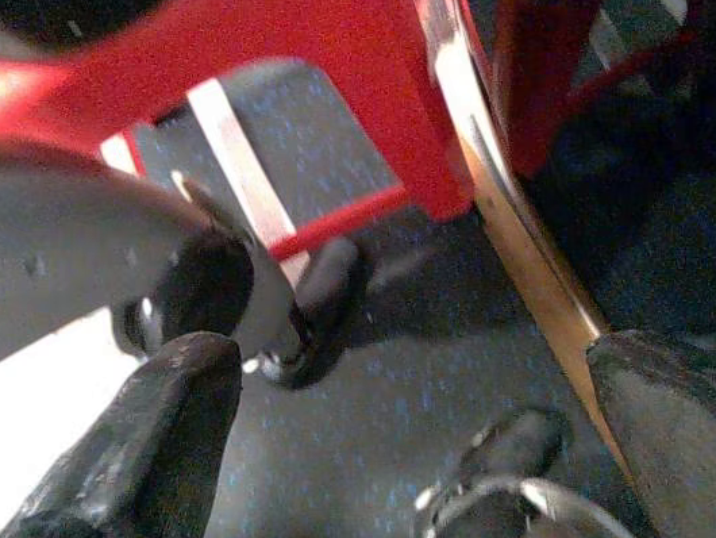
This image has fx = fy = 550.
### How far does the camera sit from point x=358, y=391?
about 25.8 in

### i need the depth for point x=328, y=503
about 25.6 in

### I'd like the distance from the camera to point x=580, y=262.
about 24.2 in

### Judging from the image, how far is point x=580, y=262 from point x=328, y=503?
about 15.8 in

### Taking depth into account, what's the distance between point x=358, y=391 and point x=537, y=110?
about 14.3 in

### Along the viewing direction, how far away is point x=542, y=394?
about 24.4 in

